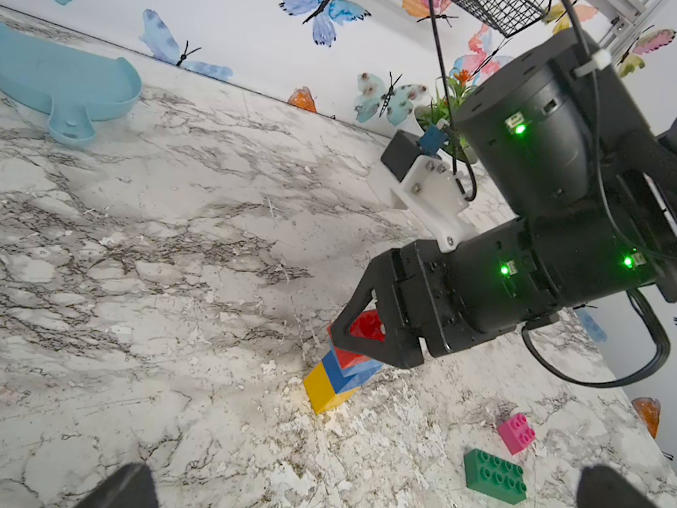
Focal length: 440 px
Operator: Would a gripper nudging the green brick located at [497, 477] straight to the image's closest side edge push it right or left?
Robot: right
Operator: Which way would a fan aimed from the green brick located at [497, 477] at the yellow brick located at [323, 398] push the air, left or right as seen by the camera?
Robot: left
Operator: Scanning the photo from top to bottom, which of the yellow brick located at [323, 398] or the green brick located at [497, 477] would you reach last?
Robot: the green brick
